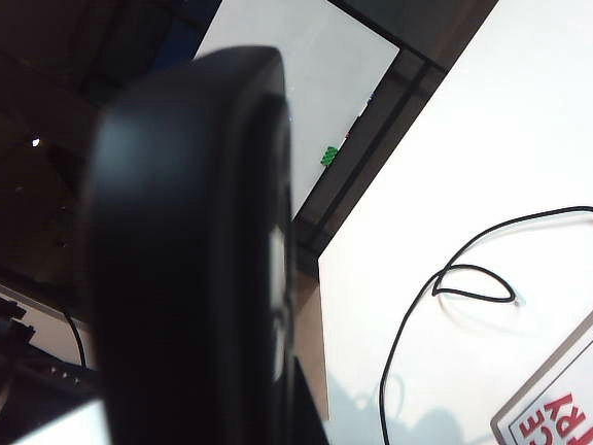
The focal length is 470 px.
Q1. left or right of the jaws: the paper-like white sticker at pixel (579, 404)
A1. From what I can see, right.

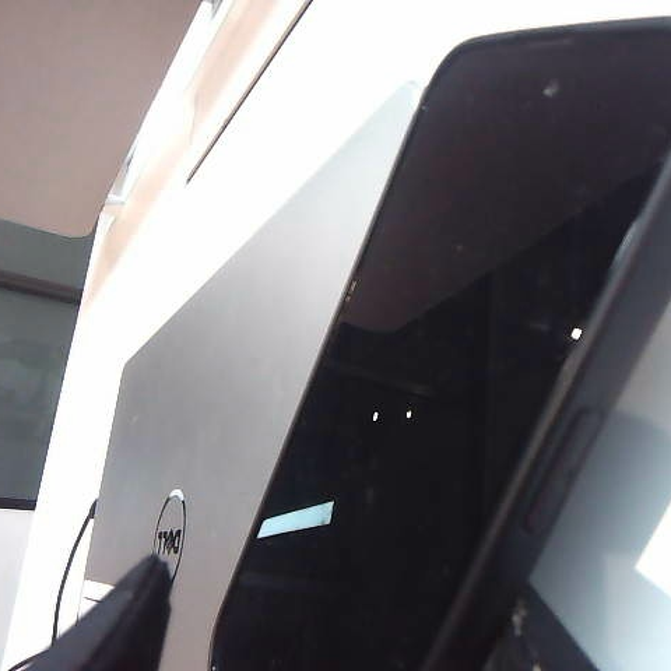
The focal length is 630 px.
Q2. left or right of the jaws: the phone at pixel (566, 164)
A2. From what I can see, right.

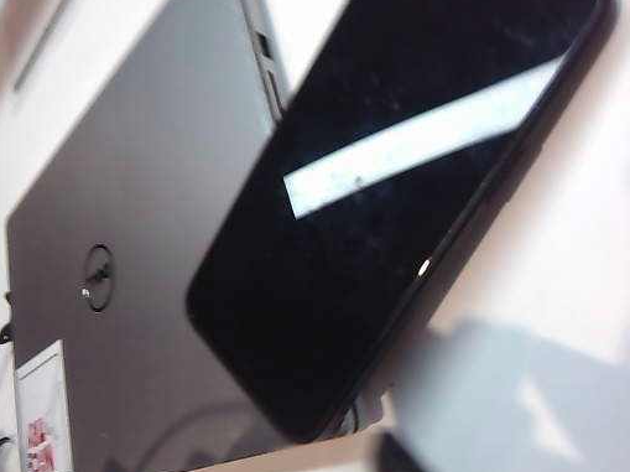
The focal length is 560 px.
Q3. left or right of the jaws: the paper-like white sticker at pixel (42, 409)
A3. From what I can see, left.

